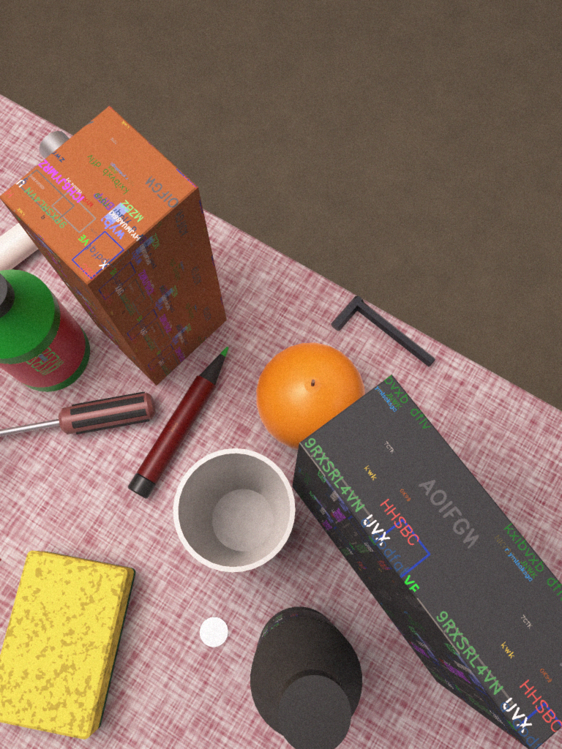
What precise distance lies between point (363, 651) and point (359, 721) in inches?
1.83

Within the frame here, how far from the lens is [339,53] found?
147.2 centimetres

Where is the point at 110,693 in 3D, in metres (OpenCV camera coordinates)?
(-0.121, 0.226, 0.509)

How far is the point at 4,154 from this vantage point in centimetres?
61.9

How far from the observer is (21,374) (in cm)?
51.3

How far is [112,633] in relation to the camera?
0.489m

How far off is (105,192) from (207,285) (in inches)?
5.03

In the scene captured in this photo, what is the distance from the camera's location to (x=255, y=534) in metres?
0.533

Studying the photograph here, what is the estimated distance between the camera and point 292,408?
0.492 meters

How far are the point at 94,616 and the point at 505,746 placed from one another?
0.982 feet

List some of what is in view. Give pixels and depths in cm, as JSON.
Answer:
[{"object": "bottle", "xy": [306, 679], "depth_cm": 29.7}, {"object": "hex key", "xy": [382, 325], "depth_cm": 57.2}]

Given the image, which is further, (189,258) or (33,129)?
(33,129)

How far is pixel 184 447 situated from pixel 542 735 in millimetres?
321

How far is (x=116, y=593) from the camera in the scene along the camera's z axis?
494 millimetres

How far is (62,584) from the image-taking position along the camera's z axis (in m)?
0.496

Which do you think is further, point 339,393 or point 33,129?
point 33,129

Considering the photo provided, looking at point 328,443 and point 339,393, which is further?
point 339,393

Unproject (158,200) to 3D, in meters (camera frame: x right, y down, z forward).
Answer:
(-0.064, -0.091, 0.374)
